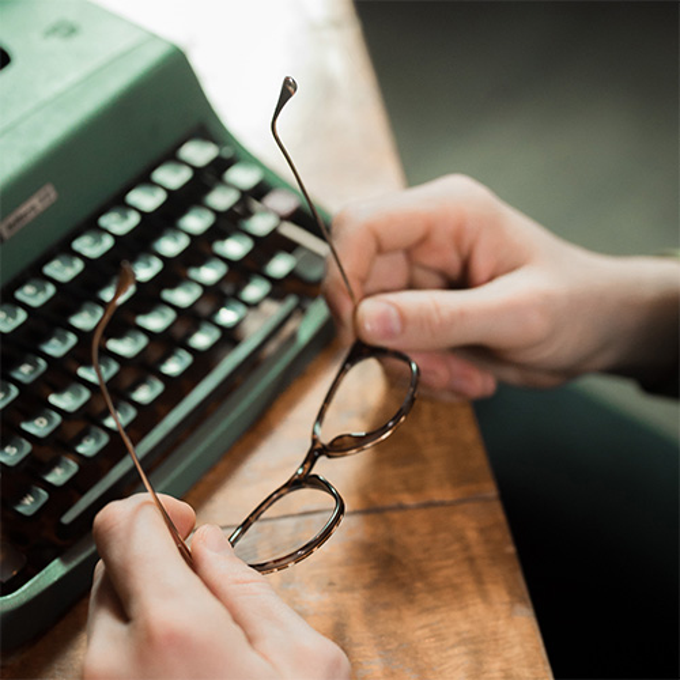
Q: Hey, which is nearer the camera, the curved temple tip located at 284,95 or the surface at 614,582?
A: The curved temple tip located at 284,95.
Q: Determine whether the eyeglass rim located at 309,544 is located at a distance greater than 33 centimeters from the camera. Return a boolean.
A: True
Q: How much is the distance from the eyeglass temple arm located at 108,399 to the curved temple tip located at 284,95?
A: 11.5 centimeters.
Q: What's the z-distance of the space bar from the camera?
A: 49.9 centimeters.
